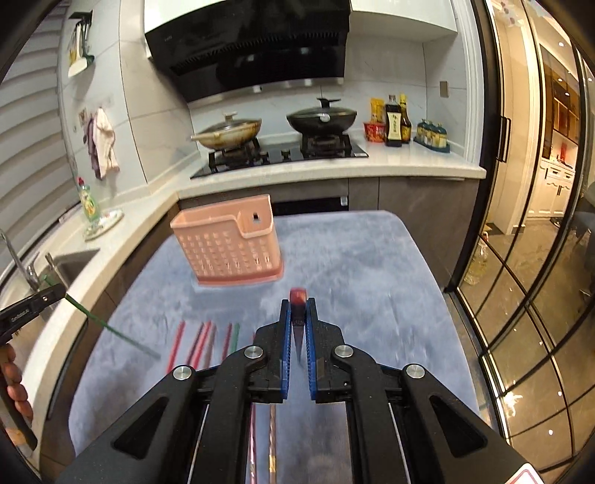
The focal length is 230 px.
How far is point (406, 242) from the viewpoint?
475mm

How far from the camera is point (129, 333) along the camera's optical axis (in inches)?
13.89

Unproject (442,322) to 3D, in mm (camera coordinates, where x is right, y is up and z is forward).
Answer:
(227, -115, 302)

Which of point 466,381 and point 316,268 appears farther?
point 316,268

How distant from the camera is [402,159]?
808mm

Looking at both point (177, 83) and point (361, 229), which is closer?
point (361, 229)

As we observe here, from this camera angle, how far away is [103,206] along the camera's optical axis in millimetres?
832

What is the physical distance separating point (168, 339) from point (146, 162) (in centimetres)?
80.8

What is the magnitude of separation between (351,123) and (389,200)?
385 mm

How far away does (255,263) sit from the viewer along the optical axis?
41.6cm

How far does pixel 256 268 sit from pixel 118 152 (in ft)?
2.87

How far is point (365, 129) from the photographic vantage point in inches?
42.28

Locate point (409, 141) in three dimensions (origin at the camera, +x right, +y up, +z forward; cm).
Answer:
(60.1, 59.1, 105.4)

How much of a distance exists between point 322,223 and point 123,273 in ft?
1.92

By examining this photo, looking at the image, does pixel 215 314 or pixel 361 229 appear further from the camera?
pixel 361 229

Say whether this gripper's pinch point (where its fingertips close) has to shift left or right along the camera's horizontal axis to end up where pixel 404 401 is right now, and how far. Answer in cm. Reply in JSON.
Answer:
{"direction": "right", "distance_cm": 3.1}

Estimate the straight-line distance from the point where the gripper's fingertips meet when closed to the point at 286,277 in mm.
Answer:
310

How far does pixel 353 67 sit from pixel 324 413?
4.771 ft

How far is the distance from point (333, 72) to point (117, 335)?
4.467 feet

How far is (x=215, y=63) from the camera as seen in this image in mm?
814

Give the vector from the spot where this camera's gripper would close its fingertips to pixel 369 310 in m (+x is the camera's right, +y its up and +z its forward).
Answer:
(0.112, -0.060, 0.218)

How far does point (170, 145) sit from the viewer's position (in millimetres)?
952

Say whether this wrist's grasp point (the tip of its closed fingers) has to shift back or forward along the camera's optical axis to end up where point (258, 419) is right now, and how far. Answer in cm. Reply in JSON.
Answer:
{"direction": "forward", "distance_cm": 10.2}

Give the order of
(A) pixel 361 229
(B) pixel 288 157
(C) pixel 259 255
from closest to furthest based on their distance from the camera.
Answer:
(C) pixel 259 255 → (A) pixel 361 229 → (B) pixel 288 157

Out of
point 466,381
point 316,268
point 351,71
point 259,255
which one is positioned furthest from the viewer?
point 351,71

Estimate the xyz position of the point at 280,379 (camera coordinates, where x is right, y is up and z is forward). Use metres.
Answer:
(-0.006, -0.041, 0.064)

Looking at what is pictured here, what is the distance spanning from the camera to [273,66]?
88.8 centimetres
